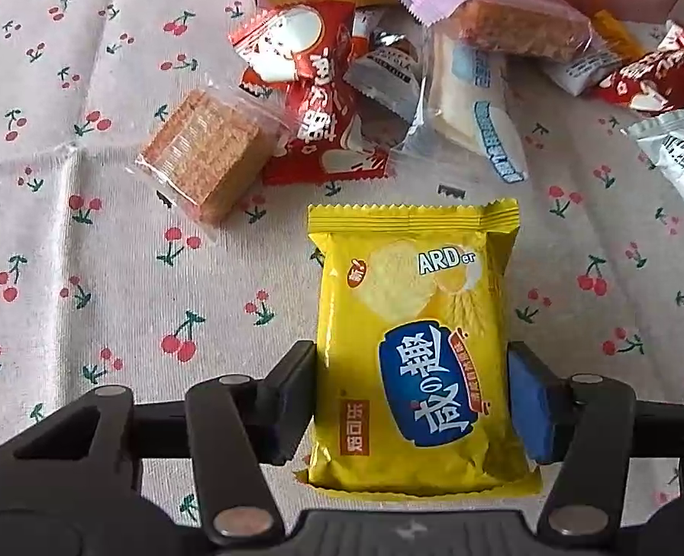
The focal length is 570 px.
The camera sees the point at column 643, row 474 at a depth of 17.6 centimeters.
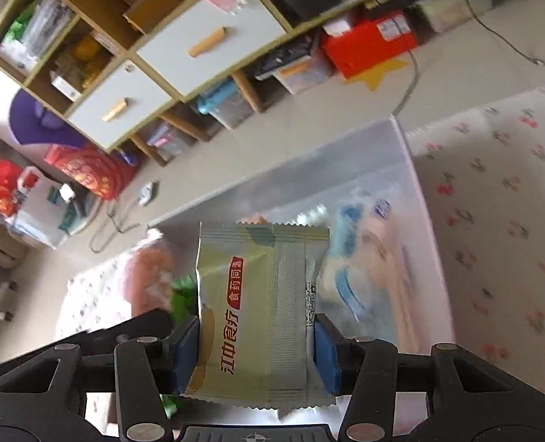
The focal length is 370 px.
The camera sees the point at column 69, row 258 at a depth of 153.5 centimeters.
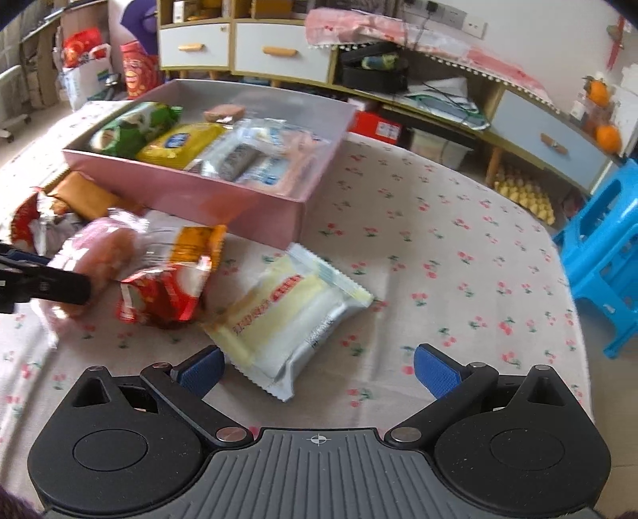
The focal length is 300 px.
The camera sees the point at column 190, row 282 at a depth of 14.4 centimeters.
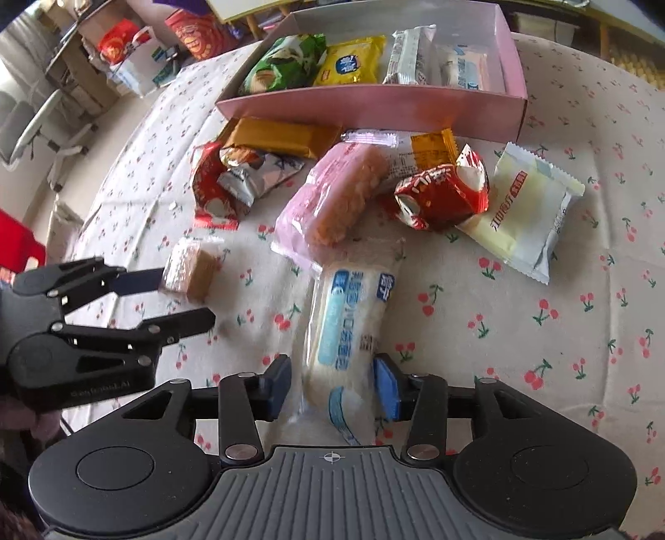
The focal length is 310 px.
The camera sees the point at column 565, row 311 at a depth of 14.4 centimeters.
